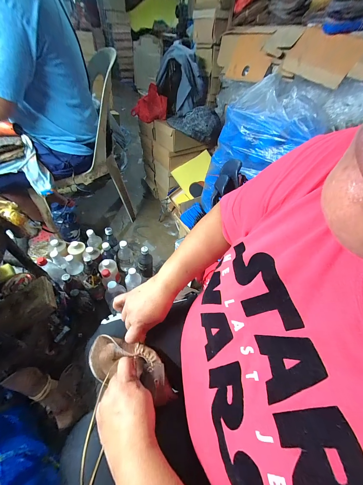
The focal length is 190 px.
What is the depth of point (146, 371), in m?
0.321
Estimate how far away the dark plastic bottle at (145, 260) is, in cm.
89.8
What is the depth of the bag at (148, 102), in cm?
94.7
